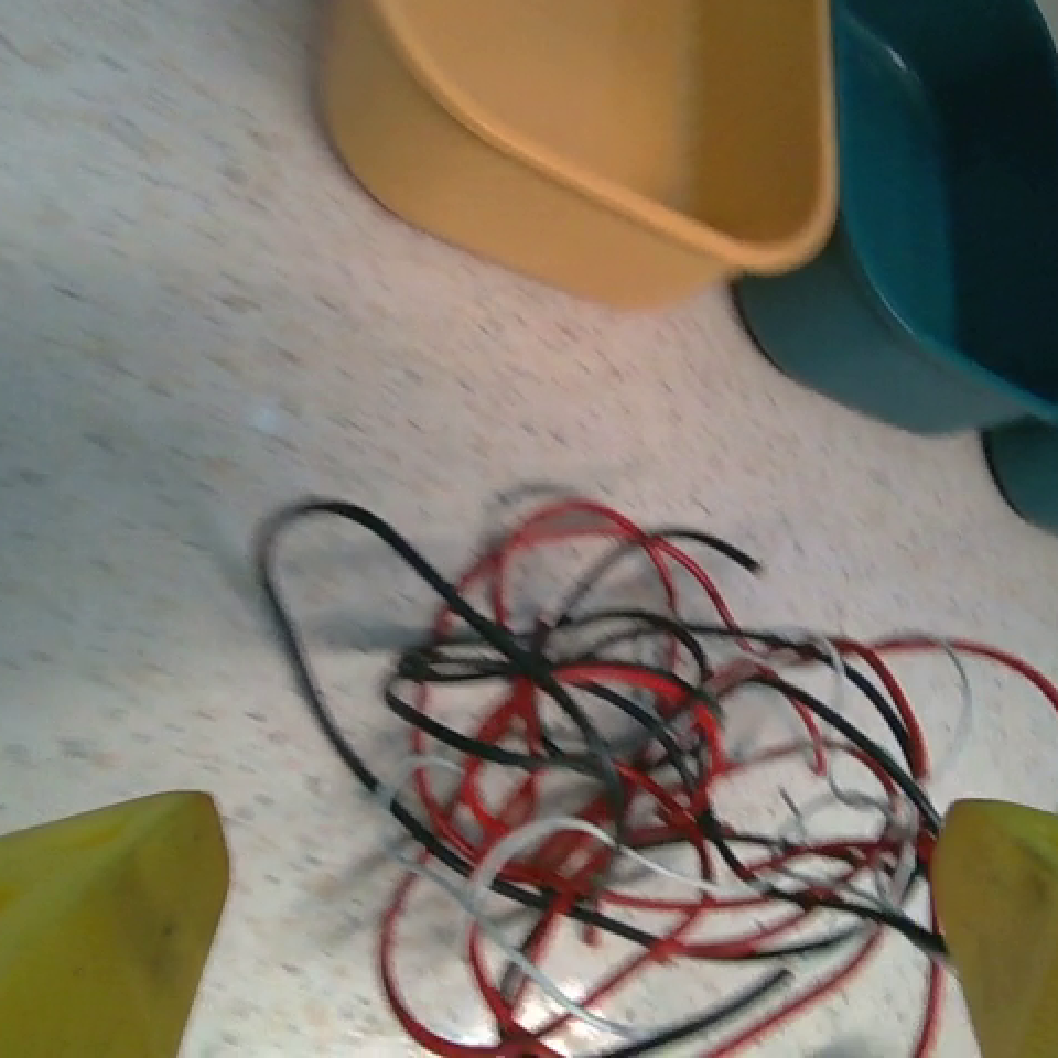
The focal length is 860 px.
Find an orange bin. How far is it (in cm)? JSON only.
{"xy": [633, 153], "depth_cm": 32.2}
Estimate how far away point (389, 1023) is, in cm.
20.7
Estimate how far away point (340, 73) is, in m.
0.229
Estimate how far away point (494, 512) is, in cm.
25.7
